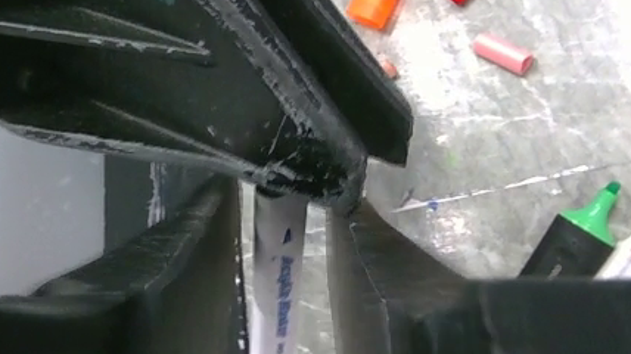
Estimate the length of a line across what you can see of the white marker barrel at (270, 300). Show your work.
Real span ≈ 1.0 cm
Edges: (253, 299), (296, 302)
Apparent span = √((296 − 253)² + (302 − 299)²) = 43 px
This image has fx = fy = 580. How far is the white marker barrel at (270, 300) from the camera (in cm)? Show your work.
Distance from the camera = focal length × real span / apparent span = 580 × 1.0 / 43 = 13.5 cm
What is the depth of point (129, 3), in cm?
11.1
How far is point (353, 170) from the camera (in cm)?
10.9
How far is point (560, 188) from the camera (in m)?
0.289
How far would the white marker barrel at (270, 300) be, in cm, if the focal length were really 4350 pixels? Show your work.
Distance from the camera = focal length × real span / apparent span = 4350 × 1.0 / 43 = 101.2 cm
